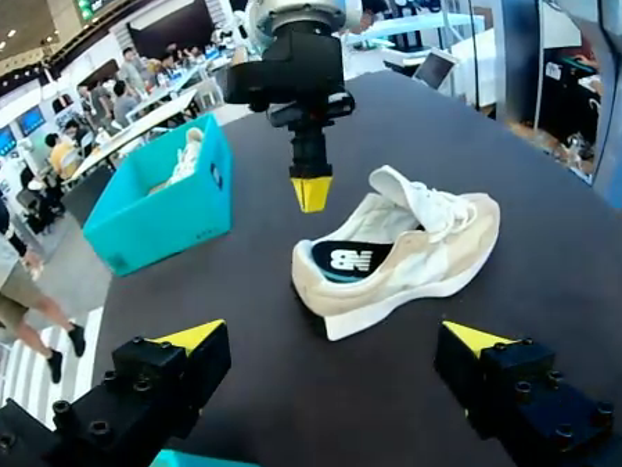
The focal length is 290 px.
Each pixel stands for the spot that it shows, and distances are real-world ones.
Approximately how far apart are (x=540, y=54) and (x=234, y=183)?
191.8cm

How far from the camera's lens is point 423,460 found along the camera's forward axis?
0.689 feet

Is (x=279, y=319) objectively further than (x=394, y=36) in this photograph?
No

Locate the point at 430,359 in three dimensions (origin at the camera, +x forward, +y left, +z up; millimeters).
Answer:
(286, -129, -143)

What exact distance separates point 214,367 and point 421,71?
1601mm

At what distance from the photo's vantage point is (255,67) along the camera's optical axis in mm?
214

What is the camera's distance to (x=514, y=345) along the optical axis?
2.63 inches

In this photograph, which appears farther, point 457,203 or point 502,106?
point 502,106

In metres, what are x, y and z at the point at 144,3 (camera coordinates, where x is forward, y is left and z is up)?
(4.371, 4.041, 5.164)

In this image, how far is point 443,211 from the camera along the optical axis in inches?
11.96

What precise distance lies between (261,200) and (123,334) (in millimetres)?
388

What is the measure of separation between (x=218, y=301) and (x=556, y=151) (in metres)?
2.148

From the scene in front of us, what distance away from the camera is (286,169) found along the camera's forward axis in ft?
2.132

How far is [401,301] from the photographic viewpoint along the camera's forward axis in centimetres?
33.0

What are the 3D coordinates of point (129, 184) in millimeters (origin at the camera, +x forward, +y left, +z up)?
(706, 515, 127)

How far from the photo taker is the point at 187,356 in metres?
0.075

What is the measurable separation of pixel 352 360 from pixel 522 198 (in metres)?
0.371

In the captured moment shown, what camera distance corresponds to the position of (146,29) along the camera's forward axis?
4.719 m

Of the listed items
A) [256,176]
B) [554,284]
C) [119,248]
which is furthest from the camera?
[256,176]

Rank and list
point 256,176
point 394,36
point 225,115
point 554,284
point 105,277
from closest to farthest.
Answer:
point 554,284, point 256,176, point 105,277, point 225,115, point 394,36

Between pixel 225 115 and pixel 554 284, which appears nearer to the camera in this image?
pixel 554 284

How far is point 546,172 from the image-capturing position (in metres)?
0.407

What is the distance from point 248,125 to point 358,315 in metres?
0.819
